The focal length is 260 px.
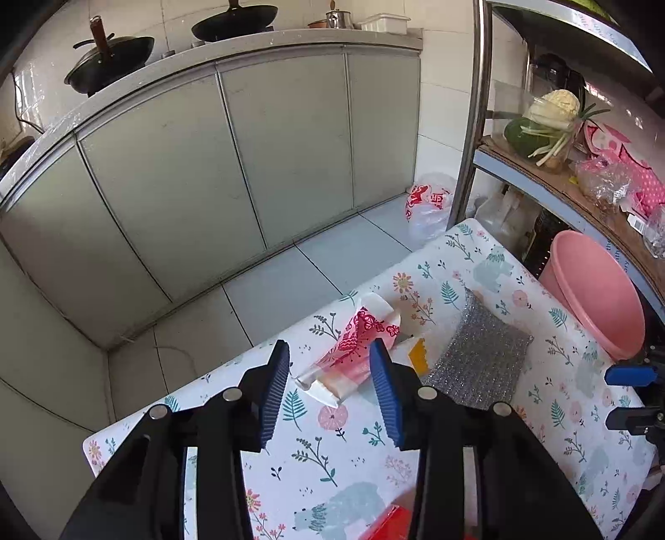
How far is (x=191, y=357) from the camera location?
72.6 centimetres

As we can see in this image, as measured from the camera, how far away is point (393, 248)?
973mm

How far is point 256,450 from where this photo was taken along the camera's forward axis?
0.07 metres

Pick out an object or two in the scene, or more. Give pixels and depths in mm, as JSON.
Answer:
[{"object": "red-and-white wrapper", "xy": [353, 349], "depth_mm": 162}, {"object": "floral tablecloth", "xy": [491, 266], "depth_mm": 249}]

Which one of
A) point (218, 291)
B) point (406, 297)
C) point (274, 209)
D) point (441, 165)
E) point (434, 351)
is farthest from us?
point (441, 165)

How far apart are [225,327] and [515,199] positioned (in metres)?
0.94

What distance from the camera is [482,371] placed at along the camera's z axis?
0.17 metres

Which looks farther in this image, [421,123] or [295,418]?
[421,123]

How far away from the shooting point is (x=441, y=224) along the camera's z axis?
0.82 meters

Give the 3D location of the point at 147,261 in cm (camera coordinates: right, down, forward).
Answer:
(-55.4, -6.4, 63.4)

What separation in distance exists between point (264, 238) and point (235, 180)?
0.828 feet

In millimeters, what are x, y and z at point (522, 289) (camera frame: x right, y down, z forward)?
(211, 8, 224)

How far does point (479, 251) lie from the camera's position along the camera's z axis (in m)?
0.26

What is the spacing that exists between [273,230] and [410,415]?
868 millimetres

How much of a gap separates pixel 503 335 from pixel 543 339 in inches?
2.35

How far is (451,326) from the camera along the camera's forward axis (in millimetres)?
211

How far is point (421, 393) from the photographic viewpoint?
0.08 m

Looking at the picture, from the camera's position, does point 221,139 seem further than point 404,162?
No
